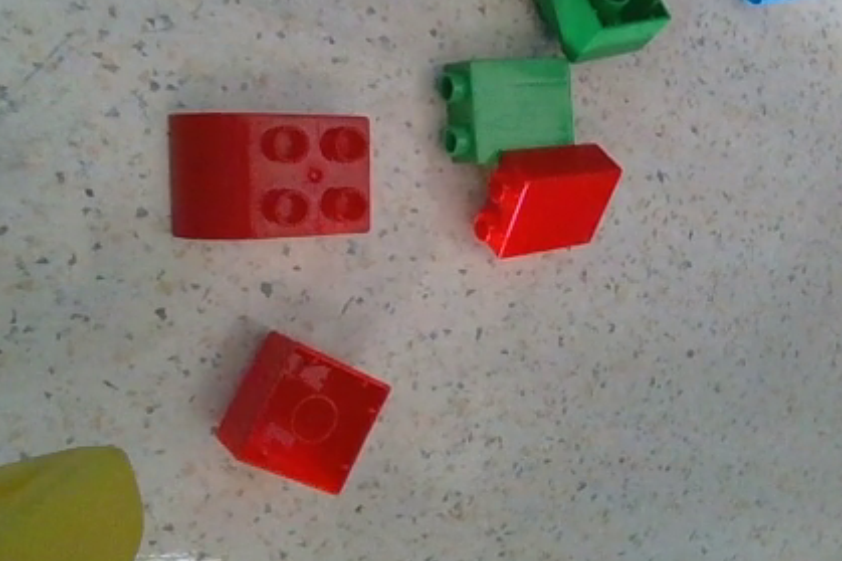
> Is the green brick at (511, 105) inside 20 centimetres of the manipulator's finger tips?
yes
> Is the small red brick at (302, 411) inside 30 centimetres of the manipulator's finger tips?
yes
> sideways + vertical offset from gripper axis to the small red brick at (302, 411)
left by 5.6 centimetres, down by 6.6 centimetres
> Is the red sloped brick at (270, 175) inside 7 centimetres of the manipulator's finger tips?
no
